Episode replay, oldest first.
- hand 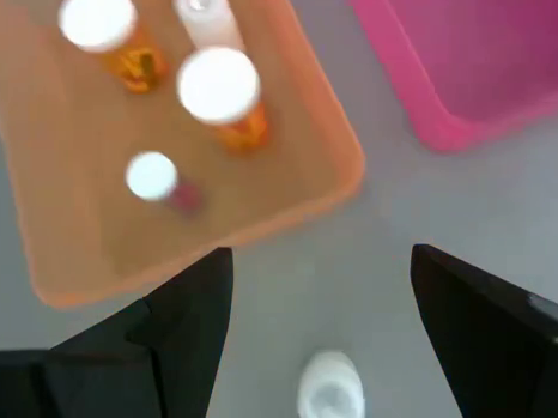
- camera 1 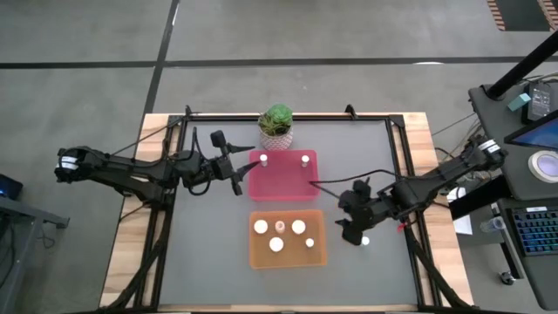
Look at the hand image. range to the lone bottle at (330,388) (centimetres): 19
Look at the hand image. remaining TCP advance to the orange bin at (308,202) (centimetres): 15
